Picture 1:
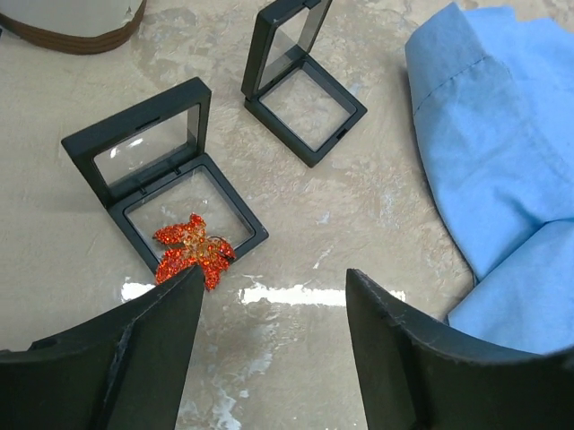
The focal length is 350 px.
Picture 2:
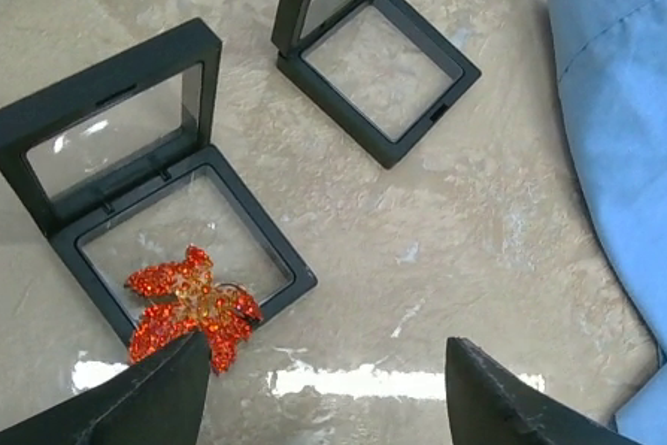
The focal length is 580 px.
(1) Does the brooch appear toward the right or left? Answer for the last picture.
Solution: left
